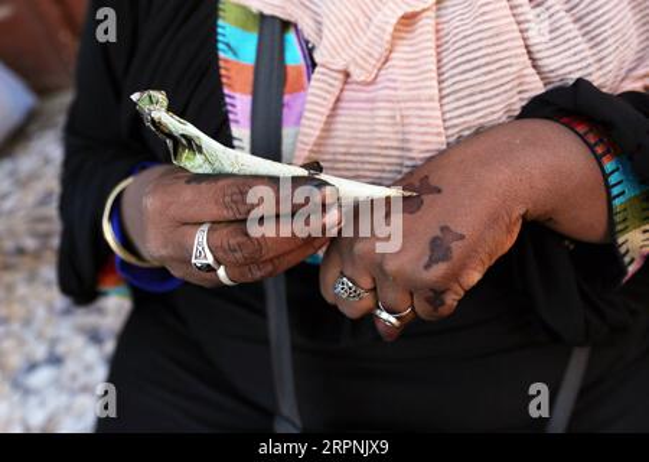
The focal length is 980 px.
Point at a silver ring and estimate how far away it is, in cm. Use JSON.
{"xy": [204, 251], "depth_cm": 47.1}
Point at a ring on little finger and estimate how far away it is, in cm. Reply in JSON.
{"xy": [390, 316], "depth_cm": 49.8}
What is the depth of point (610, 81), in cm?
52.1
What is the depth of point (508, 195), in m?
0.479
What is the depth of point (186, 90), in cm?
55.8
